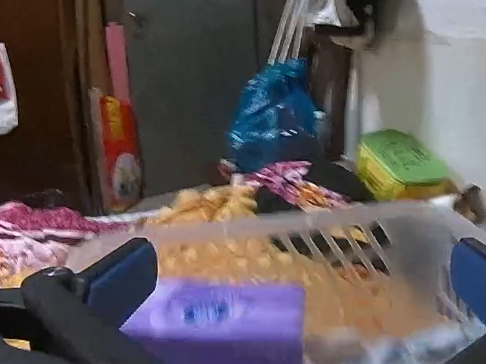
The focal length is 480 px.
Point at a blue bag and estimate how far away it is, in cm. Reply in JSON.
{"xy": [275, 117], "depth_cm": 162.0}
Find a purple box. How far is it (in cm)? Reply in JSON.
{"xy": [207, 347], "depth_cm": 24.3}
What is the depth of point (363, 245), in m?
0.365
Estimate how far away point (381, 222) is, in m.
0.369
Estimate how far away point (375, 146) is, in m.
1.338
